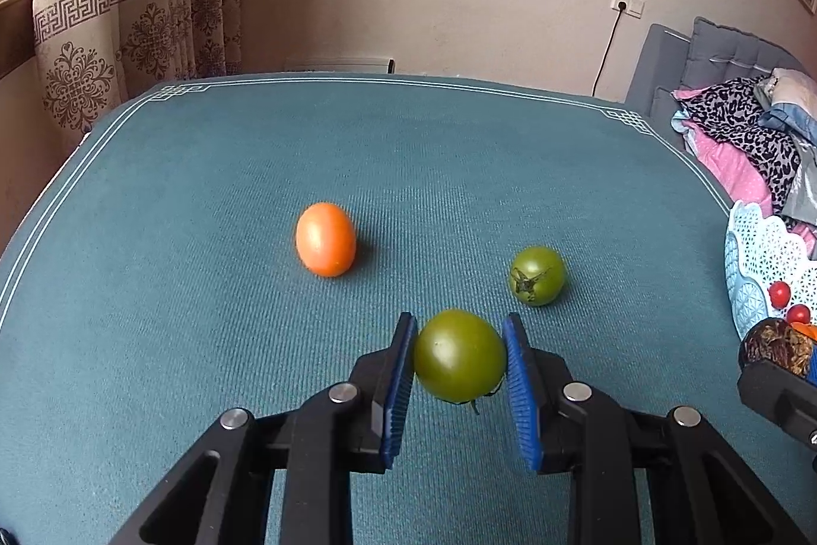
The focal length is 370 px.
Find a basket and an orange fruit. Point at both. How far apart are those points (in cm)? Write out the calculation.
Basket: pixel (762, 254), depth ≈ 26.9 cm
Orange fruit: pixel (324, 228), depth ≈ 18.8 cm
Difference in the image plane ≈ 37.6 cm
Depth difference = 26.9 − 18.8 = 8.1 cm
Distance = √(difference in the image plane² + depth difference²) = √(37.6² + 8.1²) = 38.5 cm
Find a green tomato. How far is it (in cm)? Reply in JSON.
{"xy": [459, 351], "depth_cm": 10.4}
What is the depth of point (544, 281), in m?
0.198
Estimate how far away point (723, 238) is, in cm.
31.4
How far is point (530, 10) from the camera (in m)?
1.234
